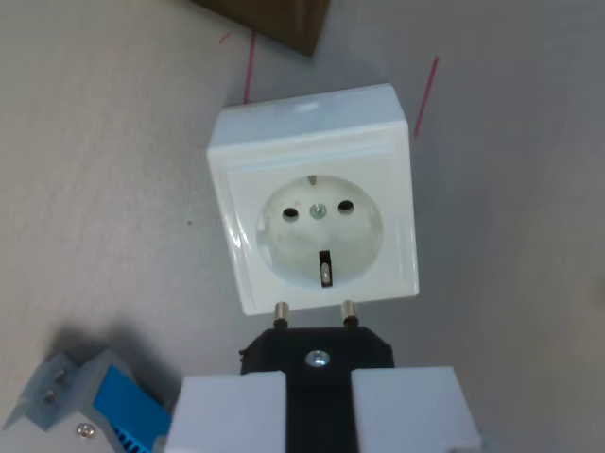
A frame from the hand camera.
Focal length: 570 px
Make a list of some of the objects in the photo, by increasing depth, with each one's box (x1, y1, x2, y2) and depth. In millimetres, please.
1. brown block: [192, 0, 329, 57]; 185 mm
2. white power socket: [208, 85, 419, 314]; 189 mm
3. blue and gray connector: [0, 349, 171, 453]; 233 mm

